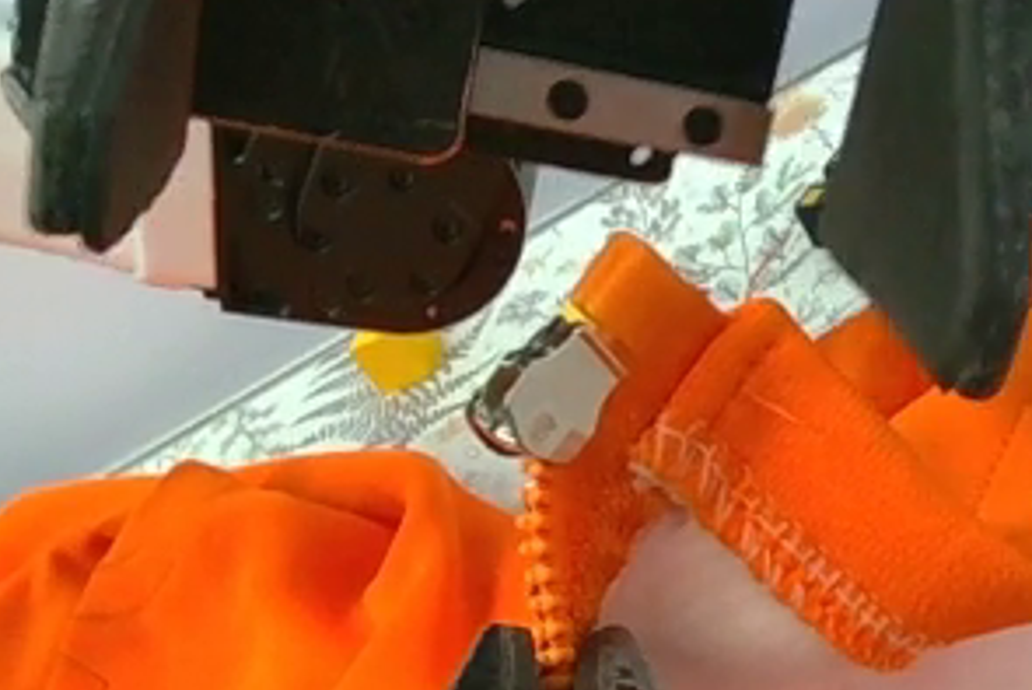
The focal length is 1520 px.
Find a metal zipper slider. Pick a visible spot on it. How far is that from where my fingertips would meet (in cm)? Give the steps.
Where the fingertips would meet: pixel (559, 656), depth ~ 14.9 cm
Metal zipper slider: pixel (536, 408), depth ~ 13.1 cm
Forward = object depth - fingertip depth = 13.1 - 14.9 = -1.8 cm
Right of the fingertips ~ -0.2 cm
Down from the fingertips ~ -2.4 cm
Distance = sqrt(forward**2 + right**2 + down**2) = sqrt((-1.8)**2 + (-0.2)**2 + (-2.4)**2) = 3.0 cm
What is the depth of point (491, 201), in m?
0.303
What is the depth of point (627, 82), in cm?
21.9
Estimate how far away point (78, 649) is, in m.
0.502
